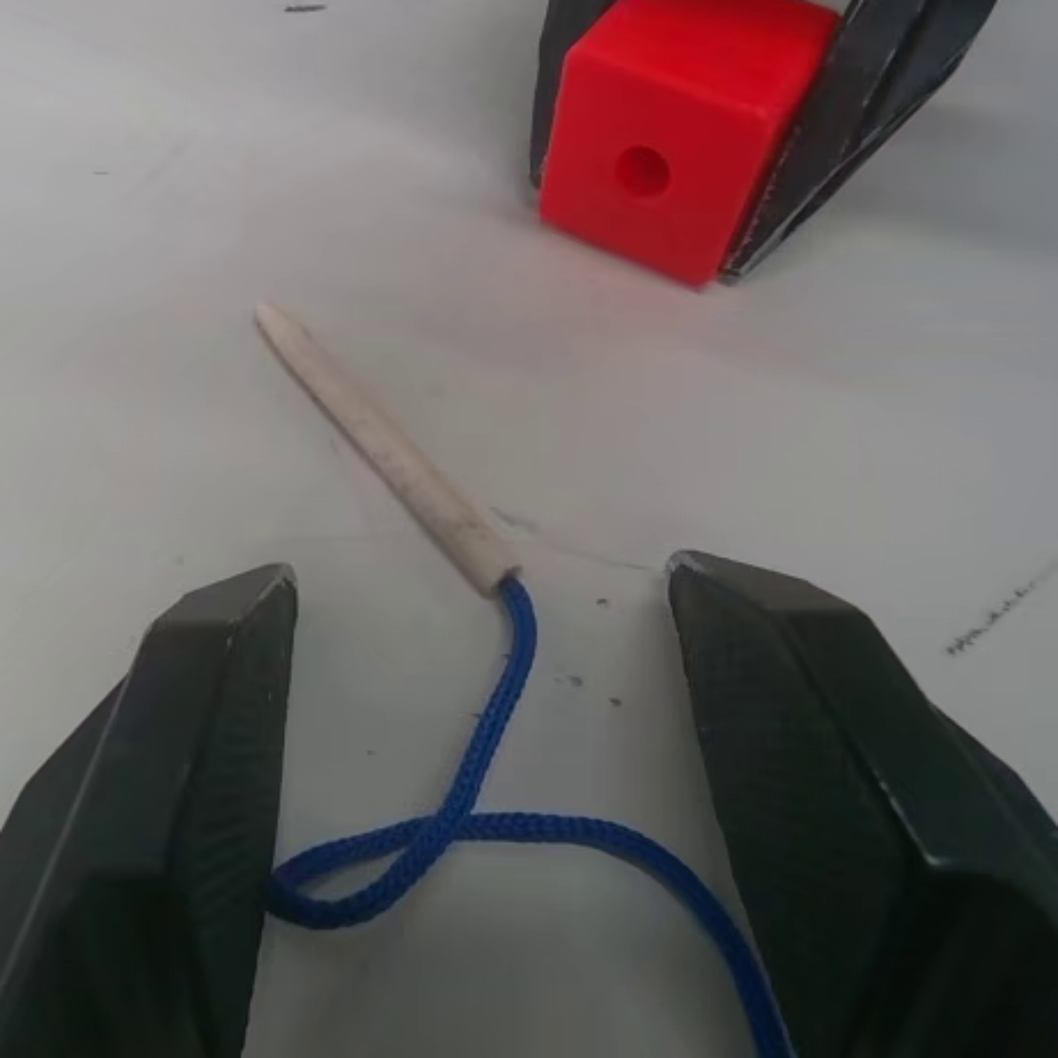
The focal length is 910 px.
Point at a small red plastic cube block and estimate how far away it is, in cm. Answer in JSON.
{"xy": [687, 81], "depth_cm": 11.5}
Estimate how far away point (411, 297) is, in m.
0.135
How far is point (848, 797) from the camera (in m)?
0.062
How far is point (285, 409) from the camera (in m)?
0.122
